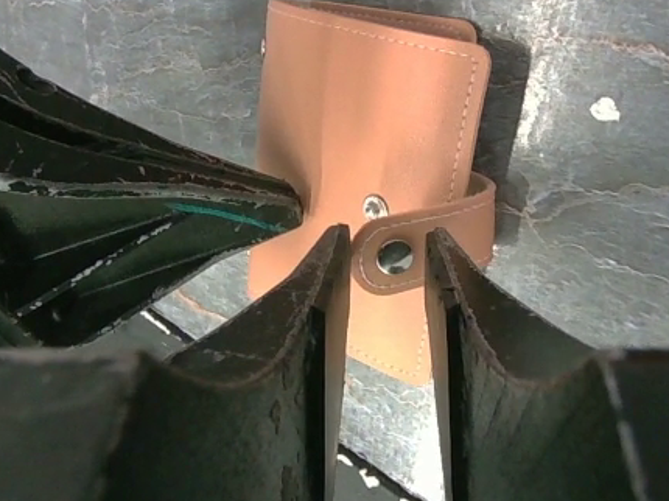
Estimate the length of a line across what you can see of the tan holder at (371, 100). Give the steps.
Physical span ≈ 11.1 cm
Opposite edges: (365, 362), (385, 11)
Span in pixels = √((385 - 365)² + (362 - 11)²) = 352 px
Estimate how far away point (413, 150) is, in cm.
16.6
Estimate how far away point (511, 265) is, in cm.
17.7
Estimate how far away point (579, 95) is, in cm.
15.6
